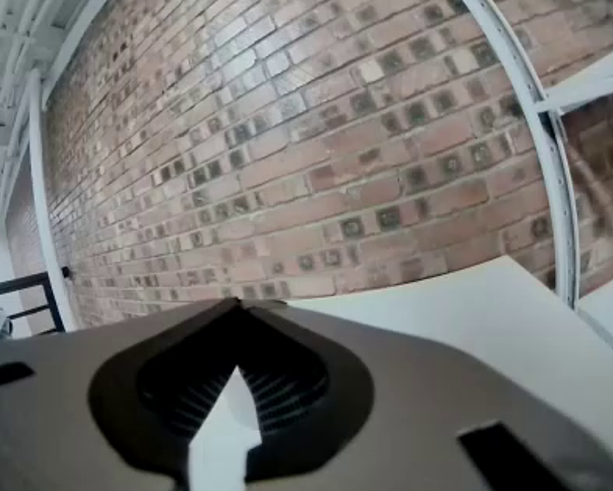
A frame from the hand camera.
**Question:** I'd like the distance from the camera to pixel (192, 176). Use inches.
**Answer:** 24.7 in.

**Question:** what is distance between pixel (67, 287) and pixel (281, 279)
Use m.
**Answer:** 1.884 m.

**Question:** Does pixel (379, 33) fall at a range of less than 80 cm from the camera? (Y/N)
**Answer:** Y.

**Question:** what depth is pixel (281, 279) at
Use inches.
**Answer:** 24.7 in.

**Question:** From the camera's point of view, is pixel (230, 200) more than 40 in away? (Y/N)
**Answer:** N.

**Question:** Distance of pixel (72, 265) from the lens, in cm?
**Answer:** 115.1 cm.

